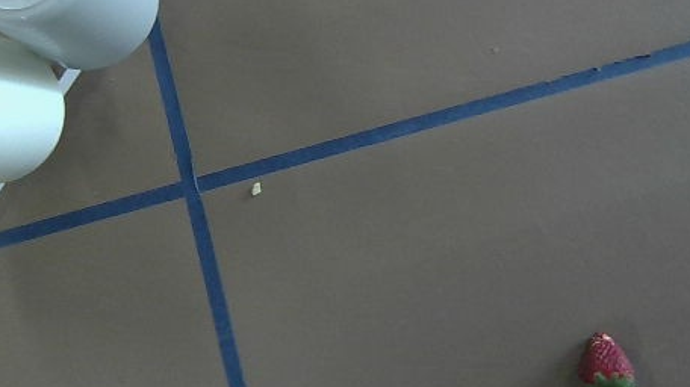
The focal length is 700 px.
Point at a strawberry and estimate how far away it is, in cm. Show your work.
Position in the image: (604, 363)
Opposite edges: (580, 366), (631, 366)
Size in pixels = 631 - 580 = 51 px
Physical size ≈ 2.9 cm
Distance from the camera = focal length × physical size / size in pixels = 700 × 2.9 / 51 = 39.8 cm
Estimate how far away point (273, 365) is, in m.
0.42
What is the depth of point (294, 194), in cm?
43.4
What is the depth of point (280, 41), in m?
0.45
